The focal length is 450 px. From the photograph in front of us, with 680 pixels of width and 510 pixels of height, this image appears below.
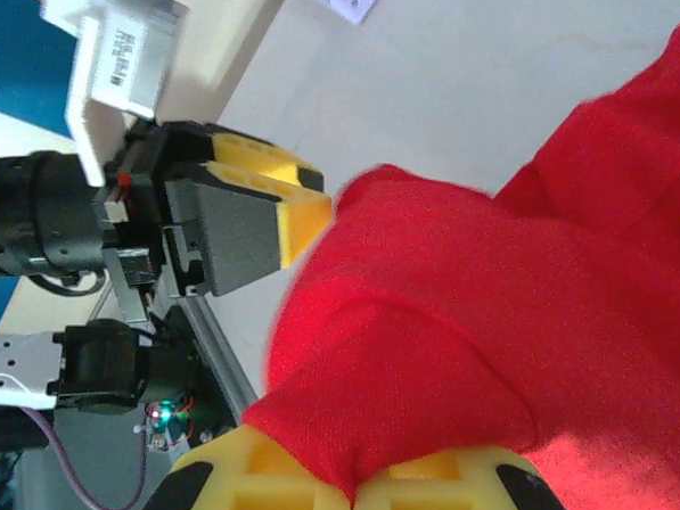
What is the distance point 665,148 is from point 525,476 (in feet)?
0.637

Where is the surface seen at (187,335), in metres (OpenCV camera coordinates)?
(-0.186, 0.098, 0.549)

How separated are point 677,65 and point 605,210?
0.308 ft

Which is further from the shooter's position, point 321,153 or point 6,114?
point 6,114

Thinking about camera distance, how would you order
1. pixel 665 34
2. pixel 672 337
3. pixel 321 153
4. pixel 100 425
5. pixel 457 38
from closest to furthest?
pixel 672 337
pixel 665 34
pixel 457 38
pixel 321 153
pixel 100 425

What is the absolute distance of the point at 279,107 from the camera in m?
0.542

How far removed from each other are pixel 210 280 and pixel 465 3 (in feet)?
1.107

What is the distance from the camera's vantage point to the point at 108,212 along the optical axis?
6.88 inches

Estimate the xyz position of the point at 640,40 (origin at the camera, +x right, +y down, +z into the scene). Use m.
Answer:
(0.194, -0.138, 0.282)

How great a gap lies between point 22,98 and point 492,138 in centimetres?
56.6

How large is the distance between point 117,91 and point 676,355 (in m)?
0.237

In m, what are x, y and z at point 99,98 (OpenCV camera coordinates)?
(-0.093, -0.061, 0.173)

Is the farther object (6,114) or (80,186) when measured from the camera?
(6,114)

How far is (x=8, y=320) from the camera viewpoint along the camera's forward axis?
70.8cm

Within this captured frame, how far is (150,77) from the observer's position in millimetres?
171

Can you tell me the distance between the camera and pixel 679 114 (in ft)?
0.679

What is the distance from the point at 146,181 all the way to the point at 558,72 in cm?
28.8

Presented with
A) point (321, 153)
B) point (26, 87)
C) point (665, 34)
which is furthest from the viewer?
point (26, 87)

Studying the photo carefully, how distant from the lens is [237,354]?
0.488m

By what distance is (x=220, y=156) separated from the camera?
229 millimetres

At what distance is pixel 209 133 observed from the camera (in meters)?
0.227

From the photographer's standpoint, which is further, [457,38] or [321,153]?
[321,153]

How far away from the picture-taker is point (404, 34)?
42.7 centimetres
